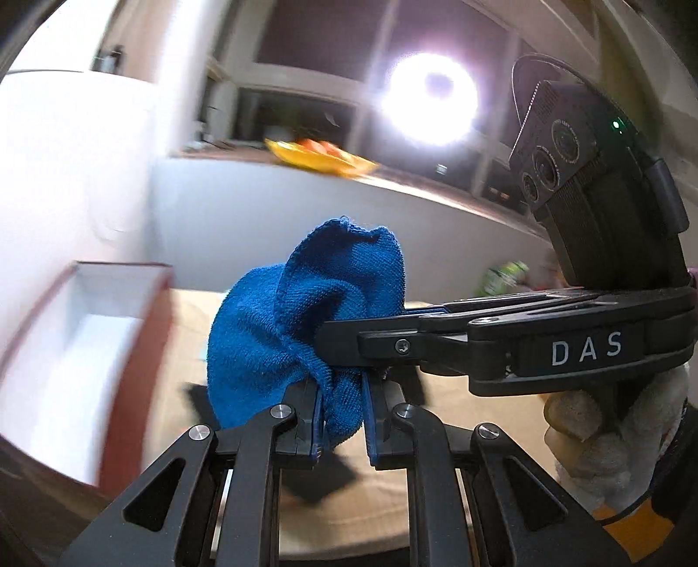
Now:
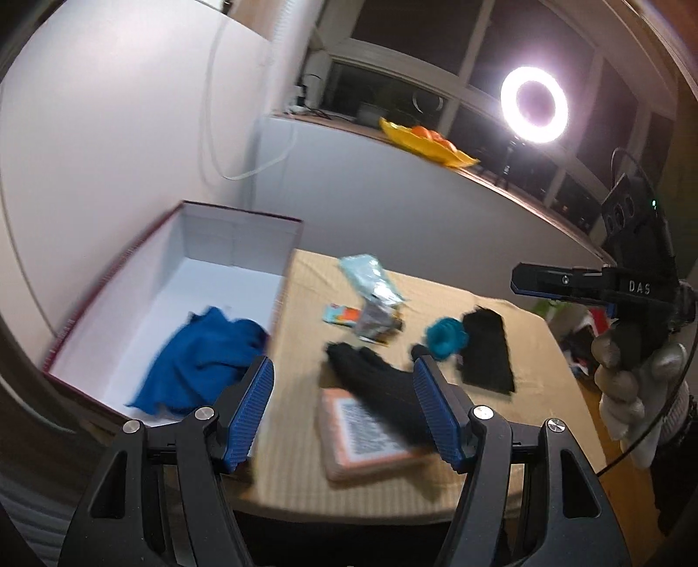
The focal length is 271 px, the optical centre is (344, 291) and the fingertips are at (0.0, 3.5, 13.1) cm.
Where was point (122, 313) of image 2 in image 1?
[37, 371]
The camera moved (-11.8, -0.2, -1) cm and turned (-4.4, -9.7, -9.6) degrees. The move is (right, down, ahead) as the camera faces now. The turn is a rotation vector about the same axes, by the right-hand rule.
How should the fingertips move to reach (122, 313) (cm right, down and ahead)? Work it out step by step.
Match in image 1: (37, 371)
Lens distortion: too large to triangulate
Depth ≈ 22.4 cm
Right of the camera ≈ -24.8 cm
Down from the camera ≈ 2.5 cm
From the fingertips = (right, down, depth) - fingertips = (-24.8, 2.5, 22.4) - (0.0, 3.5, 13.1) = (-24.8, -1.0, 9.3) cm
Would the fingertips close on that exact spot? no
